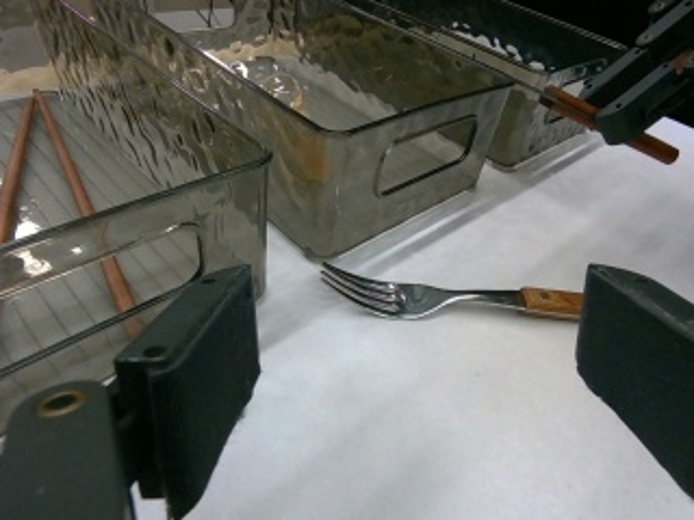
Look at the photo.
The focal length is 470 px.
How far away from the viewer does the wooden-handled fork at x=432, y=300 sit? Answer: ~0.238 metres
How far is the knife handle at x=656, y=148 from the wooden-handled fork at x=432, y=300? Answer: ~0.154 metres
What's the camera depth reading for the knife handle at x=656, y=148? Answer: ~0.249 metres
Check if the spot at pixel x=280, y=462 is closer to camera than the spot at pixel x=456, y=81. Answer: Yes
